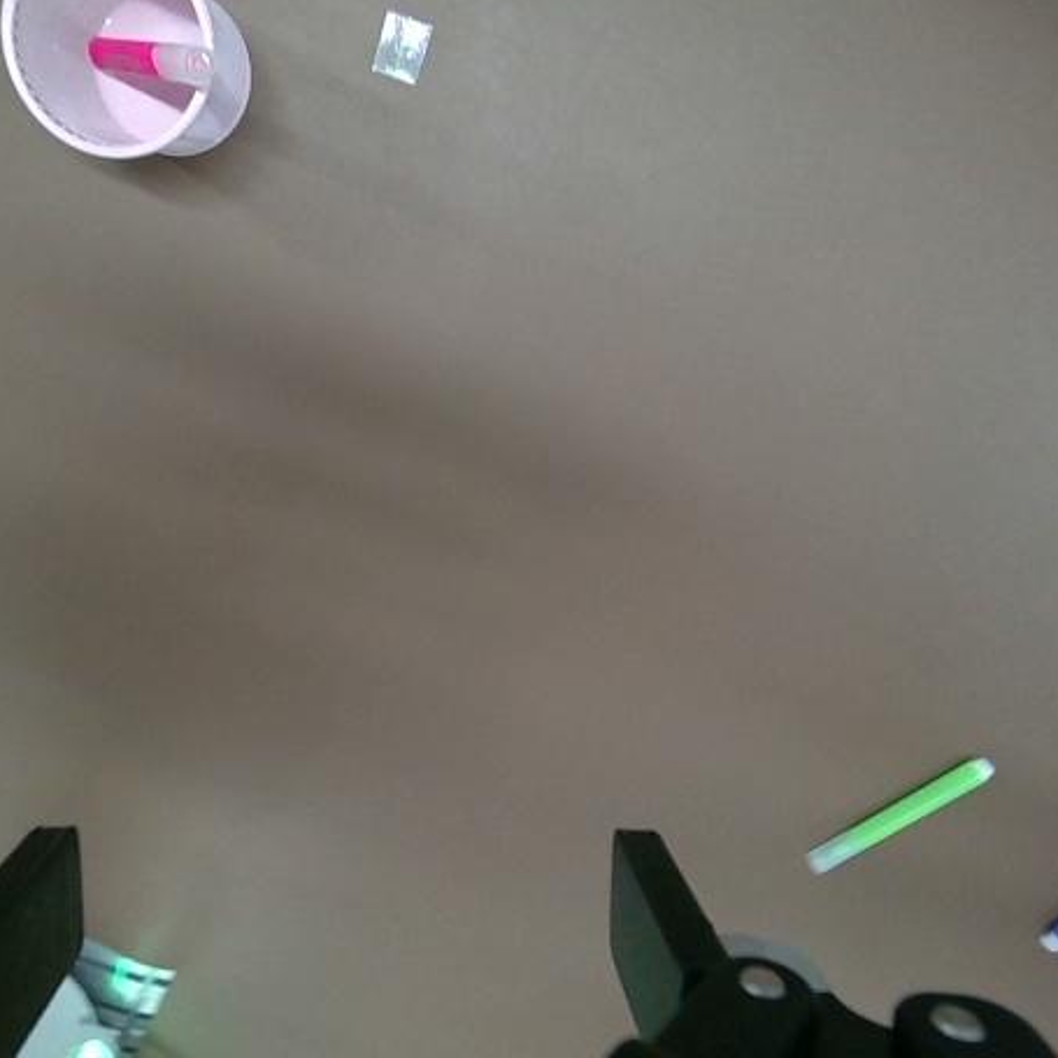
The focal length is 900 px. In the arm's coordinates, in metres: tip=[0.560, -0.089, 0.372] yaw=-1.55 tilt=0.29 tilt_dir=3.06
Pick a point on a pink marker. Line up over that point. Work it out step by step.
Pink marker: pixel (180, 63)
Going straight down, the gripper lands at: (407, 377)
Offset right in the image ≈ -0.088 m
Offset up in the image ≈ 0.156 m
Image right, in the arm's axes = (cos(yaw), sin(yaw)) = (cos(-1.55), sin(-1.55)) = (0.021, -1.000)
Image up, in the arm's axes = (-sin(yaw), cos(yaw)) = (1.000, 0.021)
Move = offset right · image right + offset up · image up = -0.088 · (0.021, -1.000) + 0.156 · (1.000, 0.021) = (0.154, 0.091) m
Target = tip + move = (0.560, -0.089) + (0.154, 0.091) = (0.714, 0.002) m
Length of the move = √(0.154² + 0.091²) = 0.179 m
Already lined up (within 0.02 m)? 0.179 ≥ 0.02, so no
